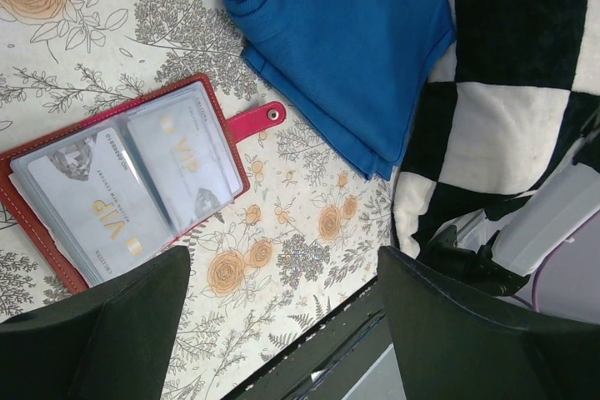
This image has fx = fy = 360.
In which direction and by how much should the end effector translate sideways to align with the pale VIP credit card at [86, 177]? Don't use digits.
one hundred twenty-one millimetres to the left

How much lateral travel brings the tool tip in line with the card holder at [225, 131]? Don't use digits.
fifty-one millimetres to the left

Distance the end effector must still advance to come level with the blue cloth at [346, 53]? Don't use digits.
two hundred sixty millimetres

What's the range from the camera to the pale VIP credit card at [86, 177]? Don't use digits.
two hundred fourteen millimetres

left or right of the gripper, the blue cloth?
right

